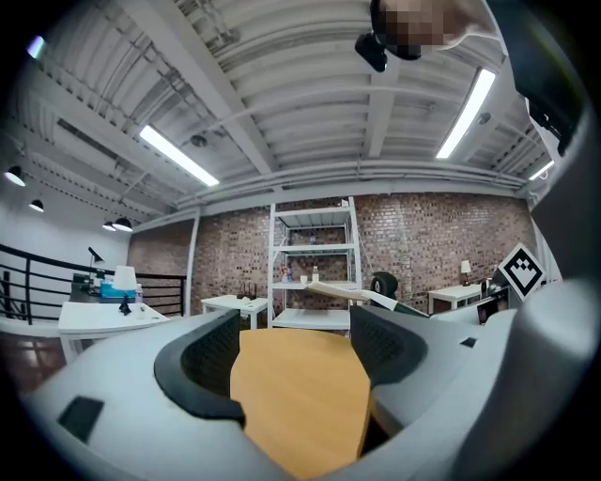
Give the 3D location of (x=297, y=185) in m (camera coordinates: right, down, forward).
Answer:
(-0.041, -0.990, 2.512)

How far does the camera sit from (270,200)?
8.450 ft

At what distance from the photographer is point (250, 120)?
1.375m

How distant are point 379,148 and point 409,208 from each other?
1080 mm

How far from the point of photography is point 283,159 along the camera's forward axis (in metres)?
2.220

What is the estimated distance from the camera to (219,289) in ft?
8.055

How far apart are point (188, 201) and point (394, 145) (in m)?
4.223

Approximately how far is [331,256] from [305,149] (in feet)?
5.657

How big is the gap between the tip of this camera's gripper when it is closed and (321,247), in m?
1.407

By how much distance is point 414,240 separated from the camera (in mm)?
1840

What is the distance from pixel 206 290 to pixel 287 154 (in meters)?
3.045

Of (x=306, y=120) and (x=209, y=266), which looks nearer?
(x=306, y=120)

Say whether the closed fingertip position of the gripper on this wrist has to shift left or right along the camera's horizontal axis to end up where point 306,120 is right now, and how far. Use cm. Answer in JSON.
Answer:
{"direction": "right", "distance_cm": 8.5}

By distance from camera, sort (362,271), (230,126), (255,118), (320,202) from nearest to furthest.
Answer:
1. (230,126)
2. (255,118)
3. (362,271)
4. (320,202)

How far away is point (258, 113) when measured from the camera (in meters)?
1.368

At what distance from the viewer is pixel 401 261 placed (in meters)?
1.828

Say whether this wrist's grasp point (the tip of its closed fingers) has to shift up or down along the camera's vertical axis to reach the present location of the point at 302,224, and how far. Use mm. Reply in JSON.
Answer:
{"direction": "up", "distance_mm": 283}

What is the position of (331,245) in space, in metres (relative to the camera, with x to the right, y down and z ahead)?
(0.334, 0.069, 1.474)

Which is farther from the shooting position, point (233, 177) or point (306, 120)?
point (233, 177)

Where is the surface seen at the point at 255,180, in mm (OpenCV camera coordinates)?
(-753, -1012, 2294)

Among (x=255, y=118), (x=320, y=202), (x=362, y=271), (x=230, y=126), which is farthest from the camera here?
(x=320, y=202)

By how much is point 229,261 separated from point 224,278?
0.342m

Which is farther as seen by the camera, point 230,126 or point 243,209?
point 243,209

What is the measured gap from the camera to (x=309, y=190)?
2.438 m

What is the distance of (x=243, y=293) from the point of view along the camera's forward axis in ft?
7.581

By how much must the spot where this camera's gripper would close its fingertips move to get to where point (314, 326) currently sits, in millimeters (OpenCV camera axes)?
(145, 860, 1228)

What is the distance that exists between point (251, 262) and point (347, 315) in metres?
1.745
